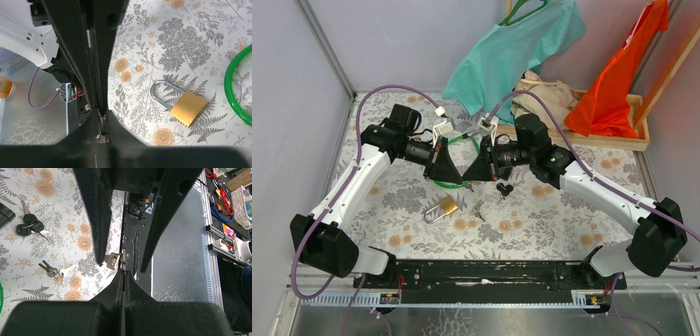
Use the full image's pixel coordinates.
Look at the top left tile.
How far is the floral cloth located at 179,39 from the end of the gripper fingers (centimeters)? approx. 35.6 cm
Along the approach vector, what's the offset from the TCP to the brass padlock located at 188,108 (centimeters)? approx. 11.6 cm
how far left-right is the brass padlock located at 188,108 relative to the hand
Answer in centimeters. right 15.9 cm
